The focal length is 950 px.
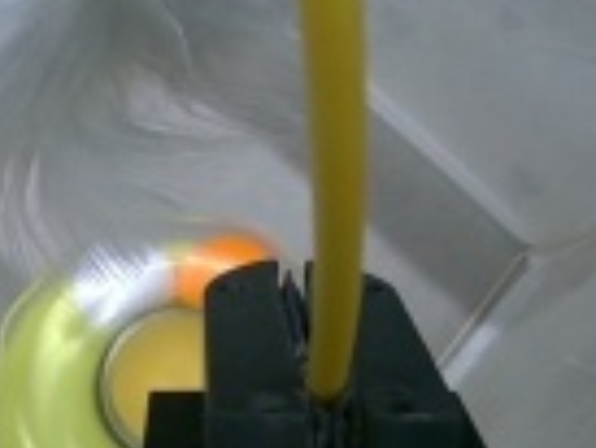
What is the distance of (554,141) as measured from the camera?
1.340ft

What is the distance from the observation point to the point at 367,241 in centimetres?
45.1

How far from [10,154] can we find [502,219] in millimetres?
235

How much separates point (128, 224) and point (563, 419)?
0.698 feet

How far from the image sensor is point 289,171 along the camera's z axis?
0.453 metres

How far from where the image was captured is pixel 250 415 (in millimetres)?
82

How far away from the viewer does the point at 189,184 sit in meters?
0.441

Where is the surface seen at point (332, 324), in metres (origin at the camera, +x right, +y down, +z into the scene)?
(0.003, 0.009, 0.084)

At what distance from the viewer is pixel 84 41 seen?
44.8cm

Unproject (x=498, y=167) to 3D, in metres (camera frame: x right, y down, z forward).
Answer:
(0.091, -0.025, 0.450)

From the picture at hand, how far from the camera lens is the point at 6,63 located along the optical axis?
437mm

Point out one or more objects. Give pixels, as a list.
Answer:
- thin yellow wand (324,67)

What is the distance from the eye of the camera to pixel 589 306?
36.8 cm

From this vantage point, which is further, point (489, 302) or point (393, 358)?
point (489, 302)

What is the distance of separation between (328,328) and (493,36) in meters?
0.328

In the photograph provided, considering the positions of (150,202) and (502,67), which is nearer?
(502,67)
